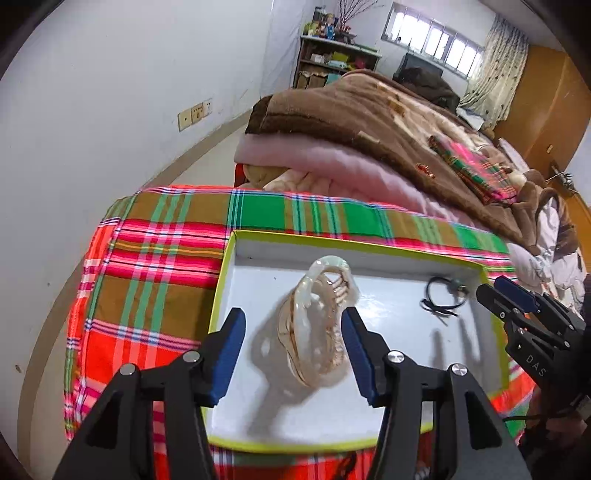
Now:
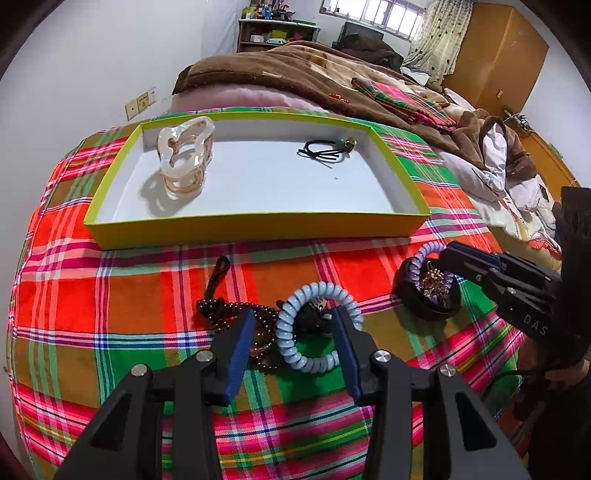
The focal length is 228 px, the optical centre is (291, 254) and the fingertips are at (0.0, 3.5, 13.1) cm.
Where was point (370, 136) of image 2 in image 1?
[479, 274]
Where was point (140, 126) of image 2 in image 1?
[234, 232]
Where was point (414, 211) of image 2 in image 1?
[499, 386]
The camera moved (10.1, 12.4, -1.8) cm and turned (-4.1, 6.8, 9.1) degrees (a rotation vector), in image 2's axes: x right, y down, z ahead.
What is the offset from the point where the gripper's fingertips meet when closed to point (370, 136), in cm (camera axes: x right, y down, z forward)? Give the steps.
Match in image 1: (479, 274)
Lens distortion: too large to triangulate
Estimated depth ~ 24.2 cm
Right of the camera ~ 9.7 cm
Down from the camera ~ -14.5 cm
From the fingertips = (right, down, depth) - fingertips = (9.7, -14.5, 24.2) - (0.0, 3.5, 13.1) = (9.7, -18.0, 11.1) cm
Would closing now pinch that exact spot? no
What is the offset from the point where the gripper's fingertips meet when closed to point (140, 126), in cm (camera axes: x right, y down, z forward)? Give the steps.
Match in image 1: (234, 232)
Lens distortion: too large to triangulate
Estimated depth ~ 18.1 cm
Right of the camera ~ -16.8 cm
Down from the camera ~ -14.3 cm
From the fingertips = (right, down, depth) - fingertips = (-16.8, -14.3, 18.1) - (0.0, 3.5, 13.1) = (-16.8, -17.8, 5.0) cm
Would closing now pinch that exact spot? no
